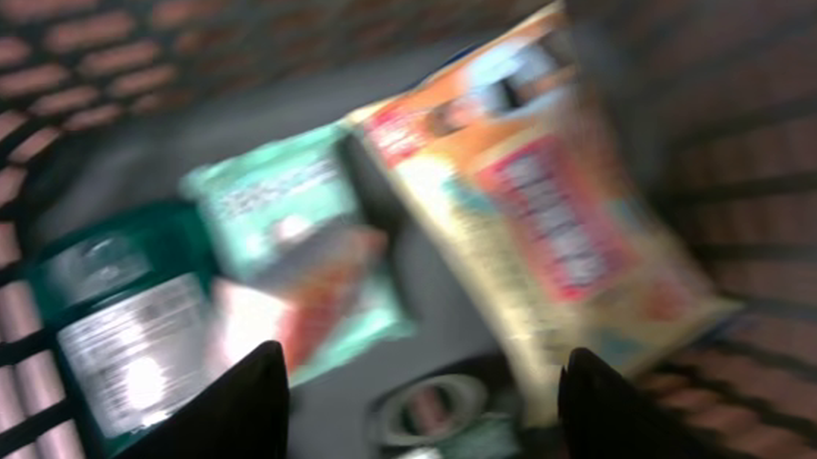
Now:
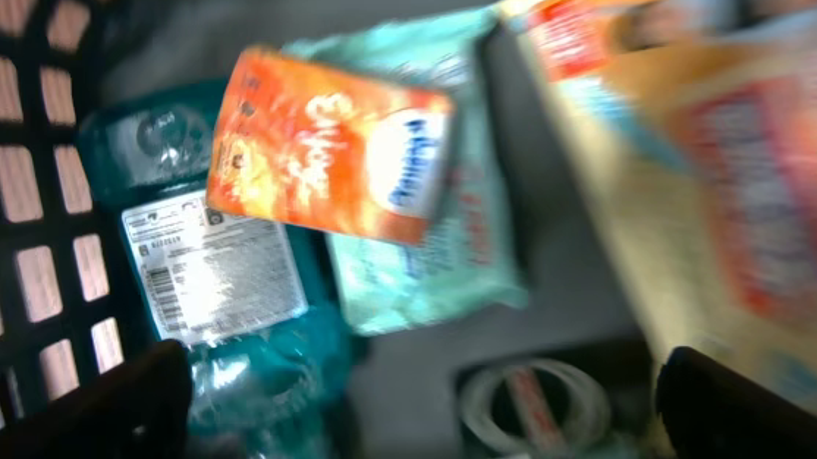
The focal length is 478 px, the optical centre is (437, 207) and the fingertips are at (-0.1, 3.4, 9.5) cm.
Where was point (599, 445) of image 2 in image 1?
[475, 422]
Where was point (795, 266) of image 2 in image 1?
[587, 261]
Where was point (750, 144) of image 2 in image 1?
[537, 184]
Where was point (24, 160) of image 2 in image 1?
out of view
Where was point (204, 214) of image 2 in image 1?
[142, 313]
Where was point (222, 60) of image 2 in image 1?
[135, 192]
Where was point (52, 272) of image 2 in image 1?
[9, 389]
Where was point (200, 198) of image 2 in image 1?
[136, 301]
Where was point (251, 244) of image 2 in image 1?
[187, 328]
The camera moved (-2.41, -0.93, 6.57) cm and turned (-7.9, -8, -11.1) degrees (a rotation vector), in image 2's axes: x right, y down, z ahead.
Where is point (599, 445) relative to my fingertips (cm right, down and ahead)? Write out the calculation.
Match in image 1: (475, 422)
Lens distortion: small
With the camera's turn undone = (475, 422) rotated by (7.9, 8, 11.1) degrees = (505, 359)
Disparity in x = 505 - 599 = -94 px
Pixels from centre = 505 - 437 = 68 px
Depth = (focal length * move right - pixels from centre * move ahead) / disparity = (478 * (-2.41) - 68 * 6.57) / (-94) = (-1151.98 - 446.76) / (-94) = -1598.74 / (-94) = 17.0 cm
Right of the camera = (x - centre x) * depth / focal length = (599 - 437) * 17.0 / 478 = 5.8 cm
Down from the camera = (y - centre y) * depth / focal length = (445 - 207) * 17.0 / 478 = 8.5 cm
From the fingertips = (right, down, depth) - fingertips = (5.8, 8.5, 17.0) - (-0.1, 3.4, 9.5) = (5.9, 5.1, 7.5) cm
Between the fingers? no
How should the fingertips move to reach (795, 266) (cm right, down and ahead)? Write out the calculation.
Match in image 1: (587, 261)
Lens distortion: small
With the camera's turn undone = (587, 261) rotated by (7.9, 8, 11.1) degrees = (654, 232)
Disparity in x = 654 - 795 = -141 px
Pixels from centre = 654 - 437 = 217 px
Depth = (focal length * move right - pixels from centre * move ahead) / disparity = (478 * (-2.41) - 217 * 6.57) / (-141) = (-1151.98 - 1425.69) / (-141) = -2577.67 / (-141) = 18.3 cm
Right of the camera: about 13.9 cm
Down from the camera: about 2.3 cm
From the fingertips = (right, down, depth) - fingertips = (13.9, 2.3, 18.3) - (-0.1, 3.4, 9.5) = (14.0, -1.1, 8.8) cm
Between the fingers? no
